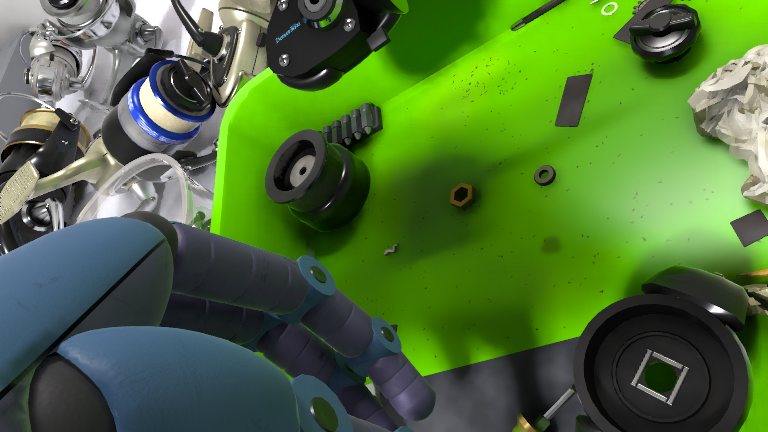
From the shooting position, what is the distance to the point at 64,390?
0.076m

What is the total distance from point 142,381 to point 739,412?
0.452ft

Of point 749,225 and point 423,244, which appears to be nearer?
point 749,225

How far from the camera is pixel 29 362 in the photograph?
2.98 inches

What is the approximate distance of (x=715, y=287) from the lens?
6.14 inches

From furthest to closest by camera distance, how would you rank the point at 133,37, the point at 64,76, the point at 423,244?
the point at 64,76 → the point at 133,37 → the point at 423,244

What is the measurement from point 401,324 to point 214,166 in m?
0.238

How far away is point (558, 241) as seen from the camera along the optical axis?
23.5 cm

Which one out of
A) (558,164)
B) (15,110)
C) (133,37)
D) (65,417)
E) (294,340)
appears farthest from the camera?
(15,110)

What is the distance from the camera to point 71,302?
8.8 cm

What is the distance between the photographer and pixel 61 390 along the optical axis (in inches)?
2.98

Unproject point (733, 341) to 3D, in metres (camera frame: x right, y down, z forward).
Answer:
(0.090, 0.032, 0.145)

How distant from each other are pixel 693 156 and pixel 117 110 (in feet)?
1.226

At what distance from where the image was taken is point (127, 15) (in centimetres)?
53.8

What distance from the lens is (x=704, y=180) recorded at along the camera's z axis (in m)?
0.210

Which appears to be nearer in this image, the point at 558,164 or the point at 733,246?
the point at 733,246

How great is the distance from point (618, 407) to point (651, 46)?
0.150 meters

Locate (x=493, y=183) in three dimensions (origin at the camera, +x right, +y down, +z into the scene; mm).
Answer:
(52, -15, 267)

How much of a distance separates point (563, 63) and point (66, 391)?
0.831 feet

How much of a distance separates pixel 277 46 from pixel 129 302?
154mm

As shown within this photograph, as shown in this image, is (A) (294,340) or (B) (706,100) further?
(B) (706,100)

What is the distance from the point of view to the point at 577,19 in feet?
0.908

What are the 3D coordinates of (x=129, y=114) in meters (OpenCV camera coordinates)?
(-0.178, -0.071, 0.395)
